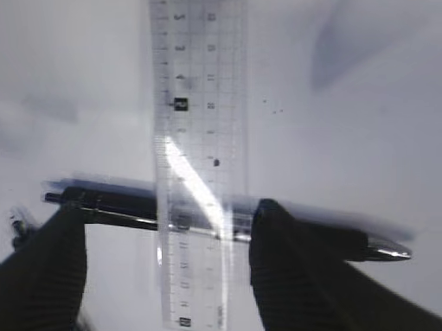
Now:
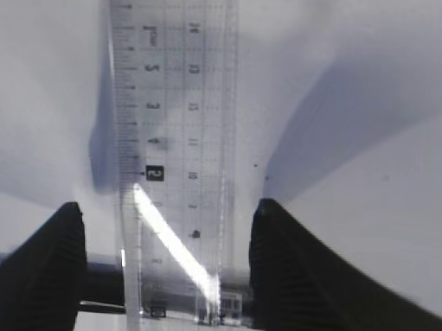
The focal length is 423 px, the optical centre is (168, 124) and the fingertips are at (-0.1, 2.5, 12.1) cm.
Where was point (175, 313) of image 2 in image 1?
[196, 228]
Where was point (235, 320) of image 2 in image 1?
[247, 235]
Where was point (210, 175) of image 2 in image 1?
[225, 106]
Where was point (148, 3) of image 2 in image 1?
out of view
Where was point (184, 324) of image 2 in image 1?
[204, 237]
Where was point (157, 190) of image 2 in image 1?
[182, 119]
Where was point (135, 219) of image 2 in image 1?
[165, 143]
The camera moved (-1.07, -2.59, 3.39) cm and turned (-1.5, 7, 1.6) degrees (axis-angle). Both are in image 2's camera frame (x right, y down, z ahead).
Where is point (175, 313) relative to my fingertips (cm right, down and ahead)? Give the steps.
Same point in image 1: (196, 228)
Lens distortion: small
Corrected for the turn = (196, 228) rotated by (1.5, -7, -1.6) degrees = (147, 216)
Parallax in y = 216 − 313 = -97 px
Pixels from centre = 216 − 124 = 92 px
Depth = (focal length × move down − pixels from centre × move ahead) / parallax = (423 × (-2.59) − 92 × 3.39) / (-97) = (-1095.57 − 311.88) / (-97) = -1407.45 / (-97) = 14.5 cm
Right of the camera = (x − centre x) × depth / focal length = (175 − 168) × 14.5 / 423 = 0.2 cm
Down from the camera = (y − centre y) × depth / focal length = (313 − 124) × 14.5 / 423 = 6.5 cm
Offset = (right, down, depth) − fingertips = (0.2, 6.5, 14.5) − (-0.1, 2.5, 12.1) = (0.3, 4.0, 2.4) cm
Between the fingers? no
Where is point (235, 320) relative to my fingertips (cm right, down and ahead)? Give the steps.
Same point in image 1: (247, 235)
Lens distortion: small
Corrected for the turn = (247, 235) rotated by (1.5, -7, -1.6) degrees = (197, 220)
Parallax in y = 220 − 320 = -100 px
Pixels from centre = 220 − 124 = 96 px
Depth = (focal length × move down − pixels from centre × move ahead) / parallax = (423 × (-2.59) − 96 × 3.39) / (-100) = (-1095.57 − 325.44) / (-100) = -1421.01 / (-100) = 14.2 cm
Right of the camera = (x − centre x) × depth / focal length = (235 − 168) × 14.2 / 423 = 2.2 cm
Down from the camera = (y − centre y) × depth / focal length = (320 − 124) × 14.2 / 423 = 6.6 cm
Offset = (right, down, depth) − fingertips = (2.2, 6.6, 14.2) − (-0.1, 2.5, 12.1) = (2.3, 4.1, 2.1) cm
Between the fingers? no
